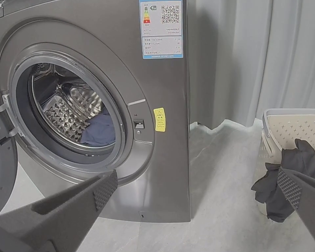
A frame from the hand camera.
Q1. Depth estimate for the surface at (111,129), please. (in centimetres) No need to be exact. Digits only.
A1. 60

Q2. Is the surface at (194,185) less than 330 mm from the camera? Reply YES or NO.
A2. NO

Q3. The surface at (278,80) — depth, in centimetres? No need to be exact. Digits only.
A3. 80

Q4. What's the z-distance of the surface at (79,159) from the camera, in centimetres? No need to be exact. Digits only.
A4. 50

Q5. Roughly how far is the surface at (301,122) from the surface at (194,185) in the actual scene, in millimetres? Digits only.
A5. 525

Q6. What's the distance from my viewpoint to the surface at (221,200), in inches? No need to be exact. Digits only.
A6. 26

